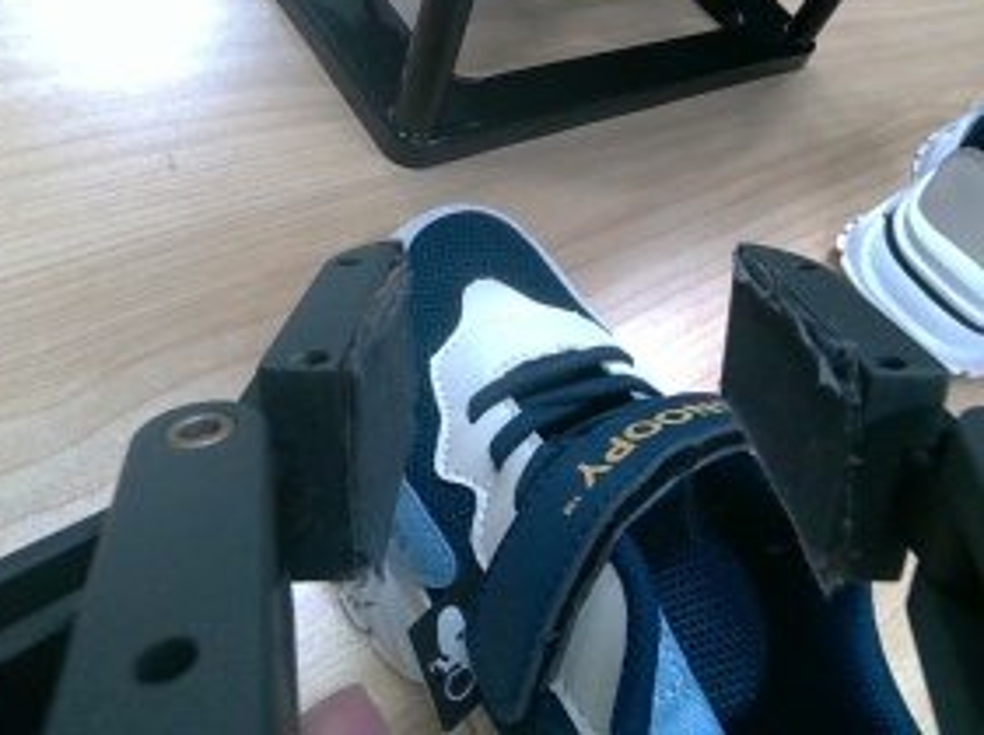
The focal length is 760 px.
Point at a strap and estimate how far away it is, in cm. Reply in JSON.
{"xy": [611, 470], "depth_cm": 13.5}
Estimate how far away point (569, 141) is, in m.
0.322
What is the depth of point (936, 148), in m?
0.325
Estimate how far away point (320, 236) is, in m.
0.255
